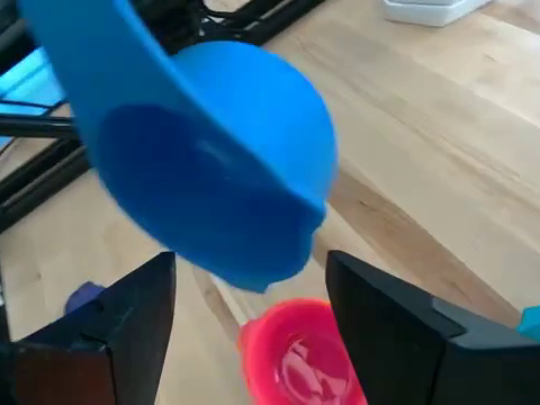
For the TCP to reach the red cup, what translation is needed in the TCP frame (m)? Roughly is fine. Leave out the unit. Use signs: + is right and down and forward. -> (+0.05, +0.15, +0.11)
